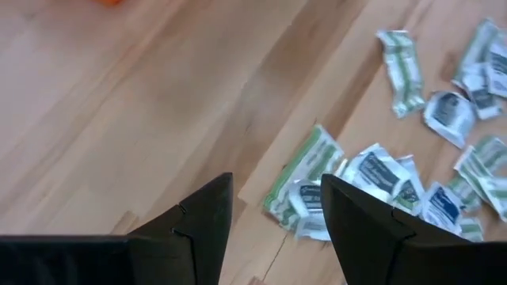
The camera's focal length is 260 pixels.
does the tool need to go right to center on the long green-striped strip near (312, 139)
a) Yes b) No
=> a
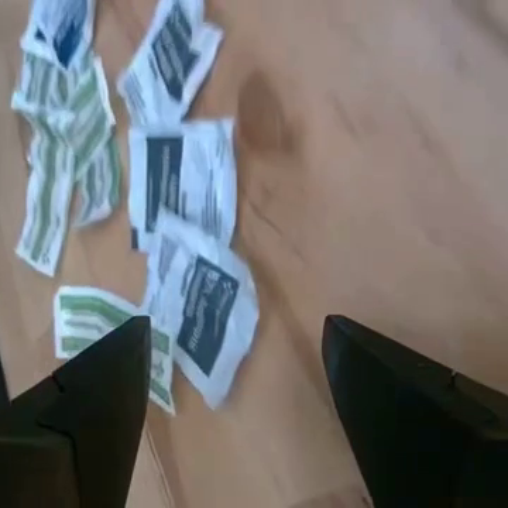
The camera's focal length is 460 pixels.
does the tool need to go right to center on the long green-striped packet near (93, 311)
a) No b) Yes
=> a
